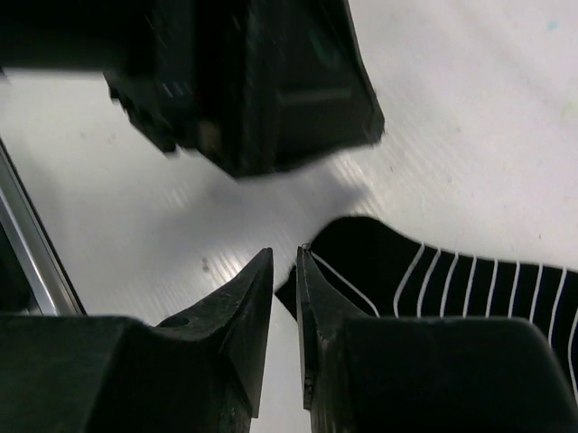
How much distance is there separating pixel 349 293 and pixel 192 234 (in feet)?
0.347

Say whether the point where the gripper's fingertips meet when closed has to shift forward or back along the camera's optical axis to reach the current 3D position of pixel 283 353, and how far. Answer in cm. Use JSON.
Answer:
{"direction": "forward", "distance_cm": 6.1}

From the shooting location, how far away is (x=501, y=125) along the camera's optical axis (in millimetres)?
216

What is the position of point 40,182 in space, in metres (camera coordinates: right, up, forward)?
(-0.184, 0.023, 0.251)

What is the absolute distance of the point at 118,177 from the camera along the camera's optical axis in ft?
0.800

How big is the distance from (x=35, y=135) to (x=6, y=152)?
2.5 centimetres

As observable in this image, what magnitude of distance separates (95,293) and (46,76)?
0.563ft

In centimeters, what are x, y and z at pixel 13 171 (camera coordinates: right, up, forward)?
(-20.7, 3.1, 25.6)

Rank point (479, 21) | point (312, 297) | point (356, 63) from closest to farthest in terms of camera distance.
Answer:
1. point (312, 297)
2. point (356, 63)
3. point (479, 21)

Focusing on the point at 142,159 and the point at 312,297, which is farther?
the point at 142,159

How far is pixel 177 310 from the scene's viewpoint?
22.2 cm

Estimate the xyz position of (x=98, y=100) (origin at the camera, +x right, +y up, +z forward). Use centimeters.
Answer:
(-14.4, 8.3, 25.7)

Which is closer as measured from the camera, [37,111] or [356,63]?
[356,63]

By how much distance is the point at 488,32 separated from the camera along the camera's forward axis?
22.7 centimetres

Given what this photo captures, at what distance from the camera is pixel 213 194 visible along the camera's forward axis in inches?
9.16

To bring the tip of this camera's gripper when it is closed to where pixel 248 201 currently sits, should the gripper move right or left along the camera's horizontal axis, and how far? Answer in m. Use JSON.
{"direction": "left", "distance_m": 0.025}

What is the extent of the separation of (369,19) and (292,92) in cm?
16.6

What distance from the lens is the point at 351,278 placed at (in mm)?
210

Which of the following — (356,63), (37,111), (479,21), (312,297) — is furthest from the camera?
(37,111)

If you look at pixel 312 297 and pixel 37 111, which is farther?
pixel 37 111

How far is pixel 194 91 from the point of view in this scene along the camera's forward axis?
9.7 centimetres

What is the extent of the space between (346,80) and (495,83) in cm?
14.4

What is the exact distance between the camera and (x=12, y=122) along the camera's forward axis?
0.263 meters

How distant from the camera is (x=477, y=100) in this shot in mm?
220

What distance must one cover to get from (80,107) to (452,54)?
26.3 cm

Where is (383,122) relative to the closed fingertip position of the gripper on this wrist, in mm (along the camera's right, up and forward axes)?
(44, 59, 8)

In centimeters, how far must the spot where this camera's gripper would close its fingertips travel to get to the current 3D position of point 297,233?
7.2
